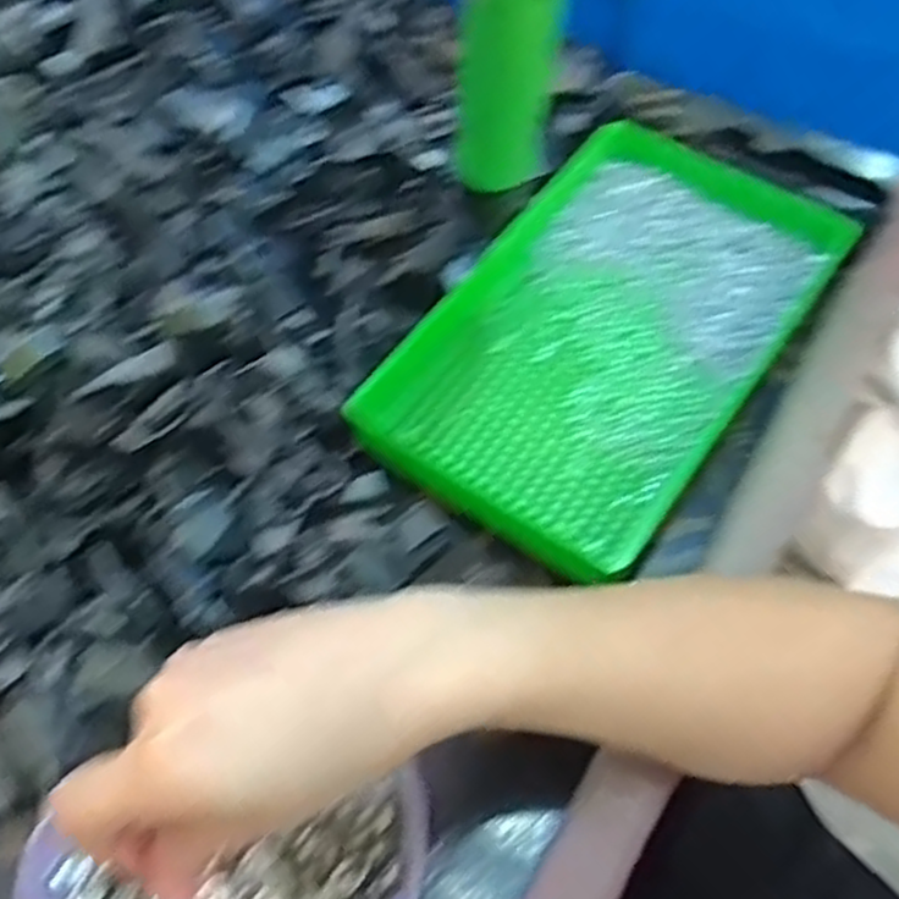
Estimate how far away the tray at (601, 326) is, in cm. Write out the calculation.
Edges: (713, 160), (468, 517)
Real size ~ 22.4 cm
Apparent size = sqrt((713 - 468)**2 + (517 - 160)**2) = 433 px
Focal length ~ 950 px
Depth = focal length * real size / apparent size = 950 * 22.4 / 433 = 49.1 cm
